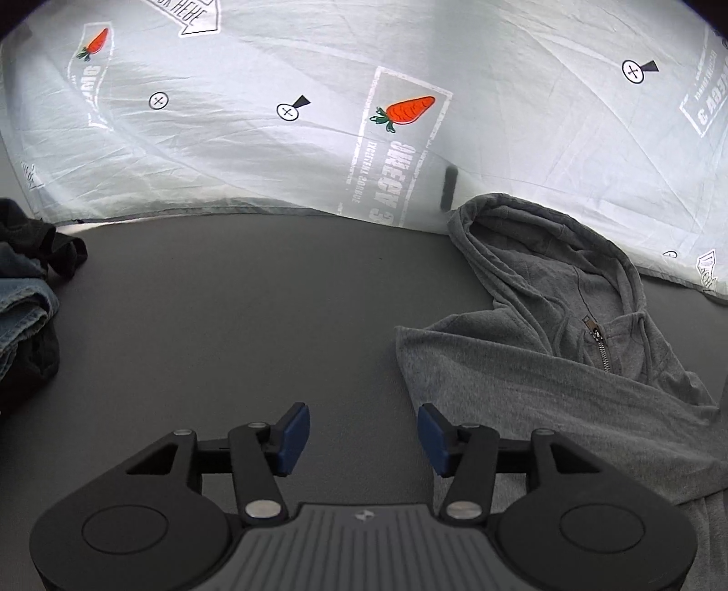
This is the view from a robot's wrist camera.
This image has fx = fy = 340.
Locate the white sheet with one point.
column 500, row 149

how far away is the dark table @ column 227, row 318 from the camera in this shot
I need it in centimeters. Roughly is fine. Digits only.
30

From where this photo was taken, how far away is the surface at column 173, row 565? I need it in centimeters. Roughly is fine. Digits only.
4

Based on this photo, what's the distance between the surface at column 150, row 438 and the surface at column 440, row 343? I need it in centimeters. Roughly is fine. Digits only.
24

